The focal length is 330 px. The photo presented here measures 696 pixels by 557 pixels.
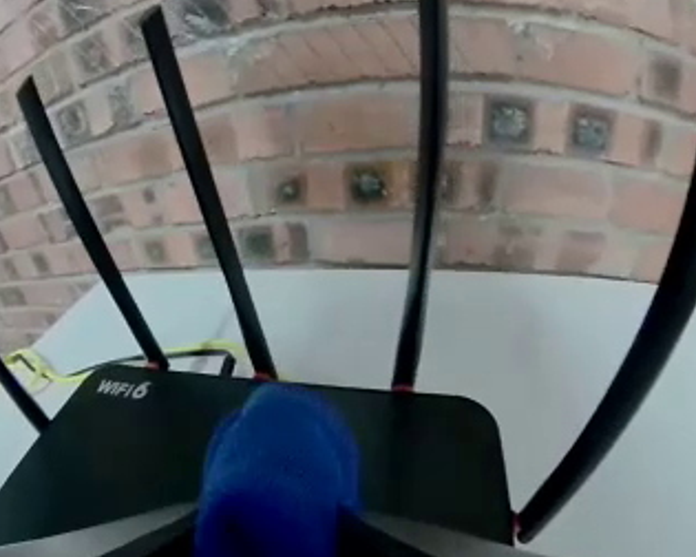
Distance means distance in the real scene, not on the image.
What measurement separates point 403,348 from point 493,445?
6.4 centimetres

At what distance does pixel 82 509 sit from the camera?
3.93 inches

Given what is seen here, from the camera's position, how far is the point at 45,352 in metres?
0.27

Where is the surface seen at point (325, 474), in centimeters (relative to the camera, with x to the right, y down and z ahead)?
(-0.5, 5.7, 8.7)

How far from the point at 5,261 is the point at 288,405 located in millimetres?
697

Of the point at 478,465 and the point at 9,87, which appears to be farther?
the point at 9,87

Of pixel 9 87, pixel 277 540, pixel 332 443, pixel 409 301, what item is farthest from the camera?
pixel 9 87

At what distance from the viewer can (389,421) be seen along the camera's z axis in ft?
0.50

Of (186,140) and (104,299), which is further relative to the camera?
(104,299)

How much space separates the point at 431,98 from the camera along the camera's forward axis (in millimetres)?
117

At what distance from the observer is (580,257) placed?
34.6 cm

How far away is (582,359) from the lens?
24.9 centimetres

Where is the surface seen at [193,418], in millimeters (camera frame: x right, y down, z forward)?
(-80, 73, 152)

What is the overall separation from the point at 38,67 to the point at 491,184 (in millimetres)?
524

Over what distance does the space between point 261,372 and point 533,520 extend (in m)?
0.16

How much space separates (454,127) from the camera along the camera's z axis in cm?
30.1

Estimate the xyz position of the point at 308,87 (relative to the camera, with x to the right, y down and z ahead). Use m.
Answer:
(-0.030, -0.176, 0.293)

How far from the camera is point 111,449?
13.0 centimetres

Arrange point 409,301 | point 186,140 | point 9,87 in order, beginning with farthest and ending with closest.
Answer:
point 9,87 → point 409,301 → point 186,140

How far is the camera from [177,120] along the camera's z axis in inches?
4.90

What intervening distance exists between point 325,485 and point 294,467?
0.46 inches

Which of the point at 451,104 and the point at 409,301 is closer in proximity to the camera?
the point at 409,301
